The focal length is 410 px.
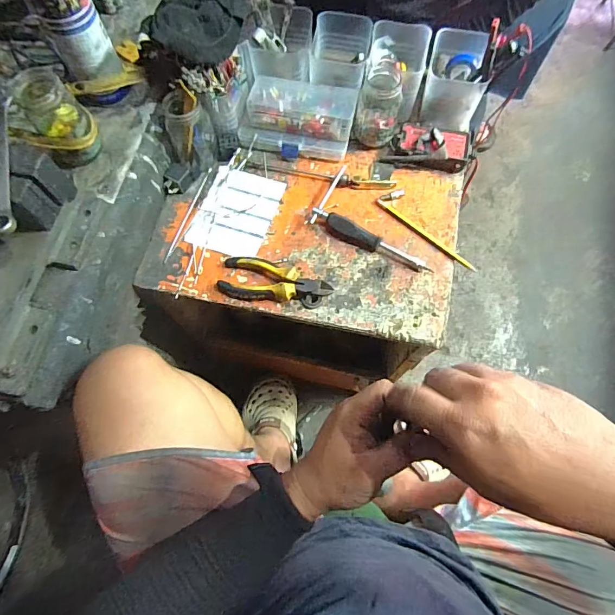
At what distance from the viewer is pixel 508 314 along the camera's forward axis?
1.065m

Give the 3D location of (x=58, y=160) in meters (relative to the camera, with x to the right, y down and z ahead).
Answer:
(-0.341, -0.202, 0.565)

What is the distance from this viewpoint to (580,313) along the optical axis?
1077 mm

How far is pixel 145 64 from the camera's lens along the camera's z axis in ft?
1.969

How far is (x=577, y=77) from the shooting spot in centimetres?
133.5

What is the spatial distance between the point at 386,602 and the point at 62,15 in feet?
2.260

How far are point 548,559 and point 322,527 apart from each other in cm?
26.8

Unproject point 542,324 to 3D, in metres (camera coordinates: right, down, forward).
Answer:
(0.606, 0.043, 1.066)

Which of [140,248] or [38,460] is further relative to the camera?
[38,460]

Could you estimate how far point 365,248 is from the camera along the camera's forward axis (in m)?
0.599

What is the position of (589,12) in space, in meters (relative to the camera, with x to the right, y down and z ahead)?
(1.003, -1.049, 1.465)

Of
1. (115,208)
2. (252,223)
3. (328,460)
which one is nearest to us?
(328,460)

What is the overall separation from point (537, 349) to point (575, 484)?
90.1 centimetres

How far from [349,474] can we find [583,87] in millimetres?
1525

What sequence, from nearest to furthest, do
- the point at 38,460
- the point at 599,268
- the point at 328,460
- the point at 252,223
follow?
the point at 328,460 < the point at 252,223 < the point at 38,460 < the point at 599,268

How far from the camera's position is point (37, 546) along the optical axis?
90.6 centimetres

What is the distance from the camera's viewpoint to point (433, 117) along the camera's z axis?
2.123 ft

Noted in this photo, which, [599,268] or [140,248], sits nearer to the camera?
[140,248]

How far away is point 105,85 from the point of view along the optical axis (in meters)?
0.565

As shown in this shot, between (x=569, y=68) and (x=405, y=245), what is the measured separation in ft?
4.169

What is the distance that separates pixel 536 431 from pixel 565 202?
1.177 meters

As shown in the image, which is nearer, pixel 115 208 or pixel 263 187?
pixel 115 208

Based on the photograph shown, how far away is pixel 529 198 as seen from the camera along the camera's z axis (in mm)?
1191
